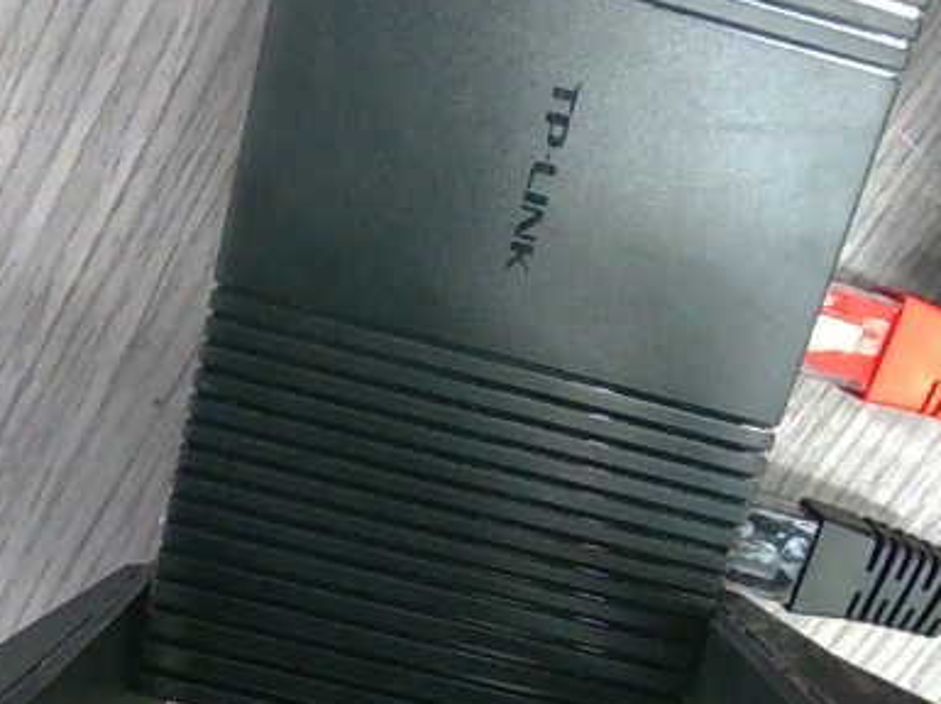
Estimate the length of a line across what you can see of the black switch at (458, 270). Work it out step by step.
Physical size ≈ 6.3 cm
Edge pixels: (229, 220), (802, 345)
Size in the image = √((802 - 229)² + (345 - 220)²) = 586 px
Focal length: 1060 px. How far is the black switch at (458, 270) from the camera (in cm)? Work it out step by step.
Distance = focal length × physical size / size in the image = 1060 × 6.3 / 586 = 11.4 cm
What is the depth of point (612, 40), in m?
0.106
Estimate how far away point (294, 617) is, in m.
0.123
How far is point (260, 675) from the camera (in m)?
0.124
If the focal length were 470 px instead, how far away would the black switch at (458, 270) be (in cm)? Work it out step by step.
Distance = focal length × physical size / size in the image = 470 × 6.3 / 586 = 5.1 cm
